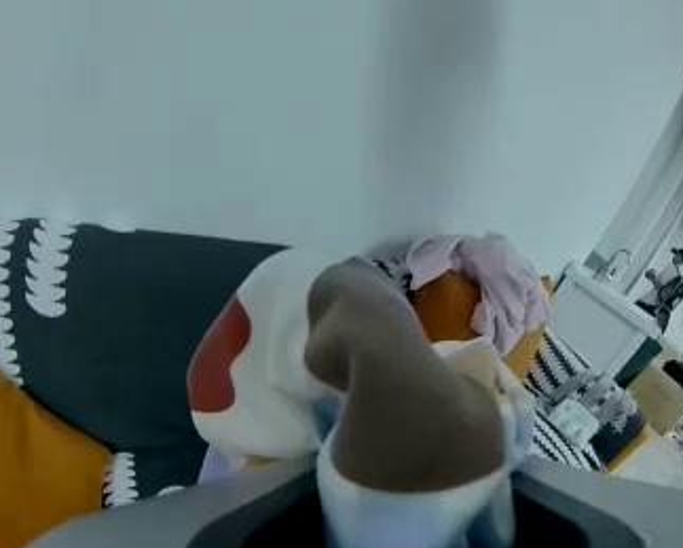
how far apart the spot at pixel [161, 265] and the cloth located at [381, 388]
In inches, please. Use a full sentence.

Taking depth into account, the spot at pixel [161, 265] and the cloth located at [381, 388] are 15.6 inches apart.

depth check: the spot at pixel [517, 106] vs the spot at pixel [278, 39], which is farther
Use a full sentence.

Comparing how far the spot at pixel [517, 106] and the spot at pixel [278, 39] are from the camera, the farther is the spot at pixel [517, 106].

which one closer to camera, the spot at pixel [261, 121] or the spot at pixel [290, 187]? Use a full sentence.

The nearer to the camera, of the spot at pixel [261, 121] and the spot at pixel [290, 187], is the spot at pixel [261, 121].

